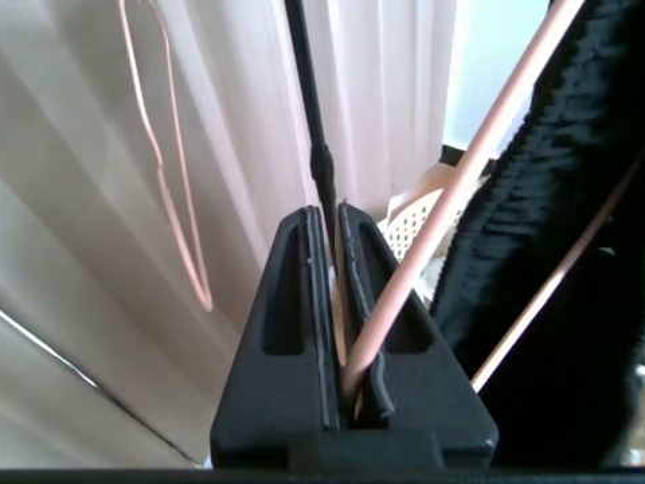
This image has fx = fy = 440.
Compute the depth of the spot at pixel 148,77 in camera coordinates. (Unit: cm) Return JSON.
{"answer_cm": 65.3}
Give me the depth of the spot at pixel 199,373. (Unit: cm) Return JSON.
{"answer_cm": 107.2}
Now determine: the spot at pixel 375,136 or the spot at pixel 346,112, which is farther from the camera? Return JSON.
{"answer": "spot at pixel 375,136"}
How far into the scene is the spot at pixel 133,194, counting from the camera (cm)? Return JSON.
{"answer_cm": 71.6}
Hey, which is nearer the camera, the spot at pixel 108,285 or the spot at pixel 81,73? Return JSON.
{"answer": "spot at pixel 81,73"}
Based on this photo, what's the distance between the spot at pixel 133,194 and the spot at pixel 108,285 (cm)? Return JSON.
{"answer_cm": 17.4}
